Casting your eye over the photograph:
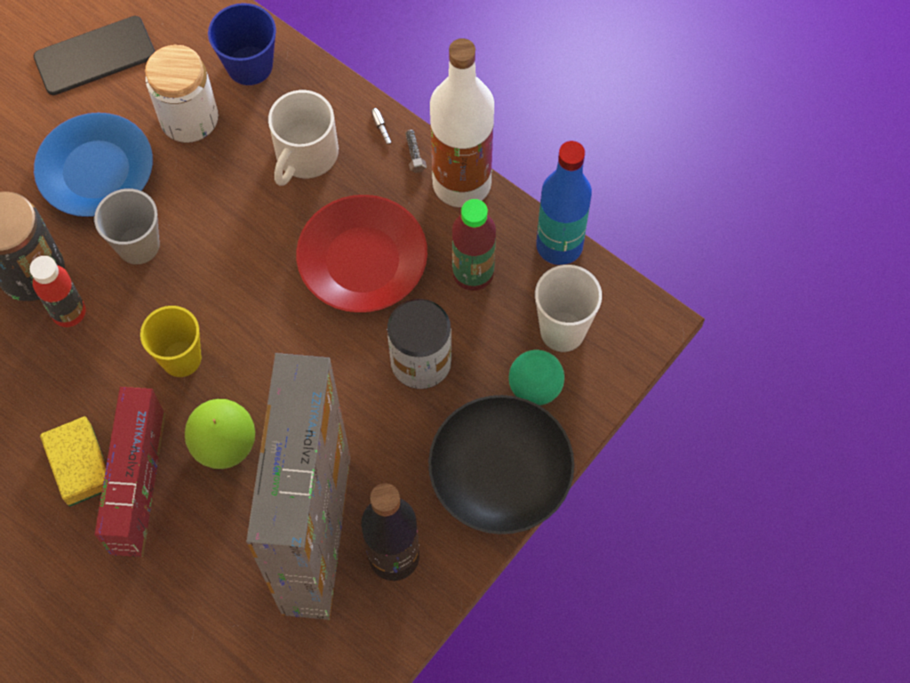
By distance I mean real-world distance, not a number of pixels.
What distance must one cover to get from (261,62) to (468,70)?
1.251 ft

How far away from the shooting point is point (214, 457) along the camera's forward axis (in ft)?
5.77

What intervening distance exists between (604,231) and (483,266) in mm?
1015

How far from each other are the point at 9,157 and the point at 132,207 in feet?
0.68

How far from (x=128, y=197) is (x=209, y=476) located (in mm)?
364

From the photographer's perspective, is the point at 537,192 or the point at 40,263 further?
the point at 537,192

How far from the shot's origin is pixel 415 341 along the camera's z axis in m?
1.76

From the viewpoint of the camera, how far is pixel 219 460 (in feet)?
5.78

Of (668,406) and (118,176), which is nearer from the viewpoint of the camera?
(118,176)

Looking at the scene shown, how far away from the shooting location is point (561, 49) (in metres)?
2.98

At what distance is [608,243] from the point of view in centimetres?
281.4

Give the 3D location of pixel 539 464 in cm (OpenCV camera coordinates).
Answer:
(10.1, 14.7, 180.7)

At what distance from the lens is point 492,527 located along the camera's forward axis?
1757 mm

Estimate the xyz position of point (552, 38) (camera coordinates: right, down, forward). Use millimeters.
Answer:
(192, -597, 2990)

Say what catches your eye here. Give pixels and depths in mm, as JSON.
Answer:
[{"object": "mug", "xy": [302, 135], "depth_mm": 1987}, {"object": "bottle", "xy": [461, 130], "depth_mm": 1776}]

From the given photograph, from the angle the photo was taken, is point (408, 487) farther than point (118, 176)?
No

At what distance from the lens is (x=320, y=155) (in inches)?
75.80

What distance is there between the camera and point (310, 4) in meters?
3.02
